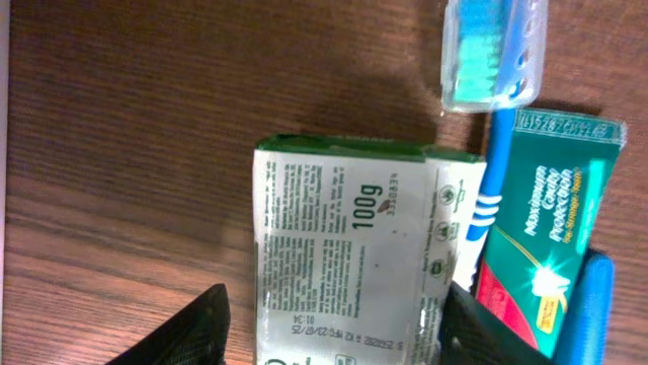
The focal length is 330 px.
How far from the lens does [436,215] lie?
7.5 cm

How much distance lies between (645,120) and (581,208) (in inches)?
1.63

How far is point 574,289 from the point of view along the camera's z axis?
0.103 meters

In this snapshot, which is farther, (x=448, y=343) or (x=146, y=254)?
(x=146, y=254)

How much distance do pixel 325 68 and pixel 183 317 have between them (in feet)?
0.260

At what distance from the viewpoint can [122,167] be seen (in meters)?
0.110

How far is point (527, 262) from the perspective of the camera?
0.318 feet

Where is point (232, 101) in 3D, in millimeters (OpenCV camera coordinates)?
(-28, -25, 105)

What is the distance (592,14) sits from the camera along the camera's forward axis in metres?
0.101

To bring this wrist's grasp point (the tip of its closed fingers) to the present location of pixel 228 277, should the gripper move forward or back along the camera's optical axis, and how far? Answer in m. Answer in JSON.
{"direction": "forward", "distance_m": 0.021}

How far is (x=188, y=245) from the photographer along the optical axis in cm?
11.4

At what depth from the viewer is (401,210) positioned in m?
0.074

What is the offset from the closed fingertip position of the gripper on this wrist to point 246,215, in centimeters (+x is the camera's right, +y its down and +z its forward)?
(-2.5, -2.3, 1.7)

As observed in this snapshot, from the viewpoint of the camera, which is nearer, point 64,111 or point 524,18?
point 524,18

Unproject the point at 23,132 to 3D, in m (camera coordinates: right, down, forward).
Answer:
(-0.099, -0.016, 0.108)

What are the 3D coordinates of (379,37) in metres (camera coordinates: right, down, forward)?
(0.018, -0.045, 0.102)

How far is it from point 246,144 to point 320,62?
3.5cm

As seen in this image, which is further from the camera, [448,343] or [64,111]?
[64,111]

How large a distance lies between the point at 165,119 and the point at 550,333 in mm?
139

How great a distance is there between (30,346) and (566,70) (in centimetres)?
21.0

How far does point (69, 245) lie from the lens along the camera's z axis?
0.116m

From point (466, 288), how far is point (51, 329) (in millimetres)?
148

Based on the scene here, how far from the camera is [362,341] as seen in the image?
0.083 m

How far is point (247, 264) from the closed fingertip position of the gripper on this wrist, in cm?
3.3

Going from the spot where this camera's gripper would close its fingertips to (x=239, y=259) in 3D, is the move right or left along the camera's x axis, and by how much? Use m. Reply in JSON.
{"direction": "left", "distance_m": 0.028}
